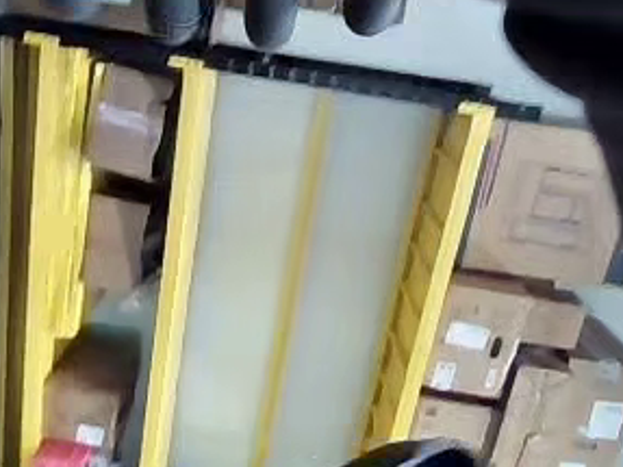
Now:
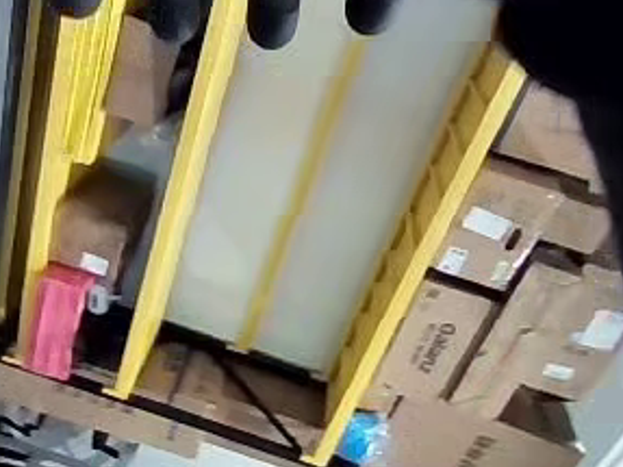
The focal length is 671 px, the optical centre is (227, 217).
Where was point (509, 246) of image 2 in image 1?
[493, 354]
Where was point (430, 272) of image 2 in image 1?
[425, 390]
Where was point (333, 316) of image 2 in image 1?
[338, 445]
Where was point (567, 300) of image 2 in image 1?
[562, 398]
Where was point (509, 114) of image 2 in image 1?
[464, 229]
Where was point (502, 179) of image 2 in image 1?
[472, 291]
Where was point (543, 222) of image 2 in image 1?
[521, 326]
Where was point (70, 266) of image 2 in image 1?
[66, 441]
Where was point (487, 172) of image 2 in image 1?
[456, 287]
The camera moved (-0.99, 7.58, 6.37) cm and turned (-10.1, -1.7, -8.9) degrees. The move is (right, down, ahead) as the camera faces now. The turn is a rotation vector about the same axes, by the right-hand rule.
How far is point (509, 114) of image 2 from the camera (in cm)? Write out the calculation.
In image 1: (464, 229)
Lens distortion: small
Corrected for the turn = (464, 229) rotated by (10.1, 1.7, 8.9) degrees = (493, 149)
Shift in y = 149 − 114 = 35 px
Pixels from centre = 149 − 217 = -68 px
Depth = (focal length × move down − pixels from centre × move ahead) / shift = (671 × 7.58 − (-68) × 6.37) / 35 = (5086.18 − (-433.16)) / 35 = 5519.34 / 35 = 157.7 cm
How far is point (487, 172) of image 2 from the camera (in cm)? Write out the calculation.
In image 1: (456, 287)
Lens distortion: small
Corrected for the turn = (456, 287) rotated by (10.1, 1.7, 8.9) degrees = (472, 205)
Shift in y = 205 − 172 = 33 px
Pixels from centre = 205 − 217 = -12 px
Depth = (focal length × move down − pixels from centre × move ahead) / shift = (671 × 7.58 − (-12) × 6.37) / 33 = (5086.18 − (-76.44)) / 33 = 5162.62 / 33 = 156.4 cm
